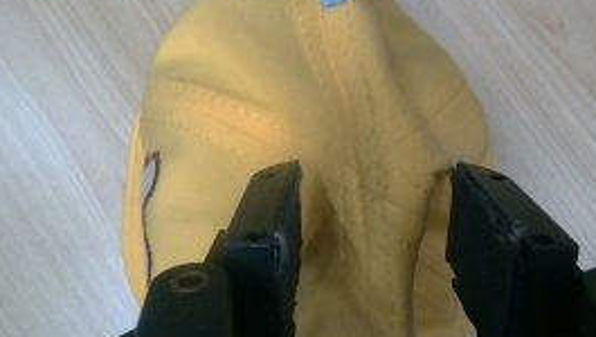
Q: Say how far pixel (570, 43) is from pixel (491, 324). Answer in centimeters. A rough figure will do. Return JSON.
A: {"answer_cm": 22}
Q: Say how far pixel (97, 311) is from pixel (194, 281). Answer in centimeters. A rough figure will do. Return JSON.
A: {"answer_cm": 17}
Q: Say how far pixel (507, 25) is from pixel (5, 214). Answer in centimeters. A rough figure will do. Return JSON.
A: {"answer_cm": 26}
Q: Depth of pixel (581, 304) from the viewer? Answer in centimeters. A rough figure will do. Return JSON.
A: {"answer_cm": 7}
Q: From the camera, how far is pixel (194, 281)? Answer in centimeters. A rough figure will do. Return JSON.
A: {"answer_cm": 7}
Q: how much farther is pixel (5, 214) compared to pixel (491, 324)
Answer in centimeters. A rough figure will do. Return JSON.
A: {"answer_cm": 15}
